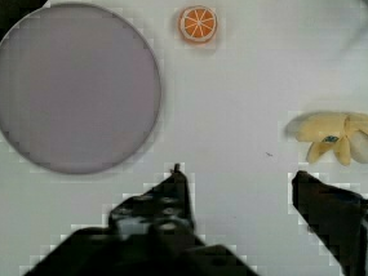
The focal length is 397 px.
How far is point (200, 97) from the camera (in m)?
0.544
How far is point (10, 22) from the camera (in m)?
1.310
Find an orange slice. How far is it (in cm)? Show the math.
Position in the image: (198, 23)
Edges: (178, 25), (216, 25)
Size in the image = 216 - 178 = 38 px
Real size ~ 5.1 cm
Depth = focal length * real size / size in the image = 397 * 5.1 / 38 = 53.3 cm
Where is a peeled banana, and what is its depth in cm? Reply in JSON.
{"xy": [340, 136], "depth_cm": 54.0}
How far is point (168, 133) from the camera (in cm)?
54.1
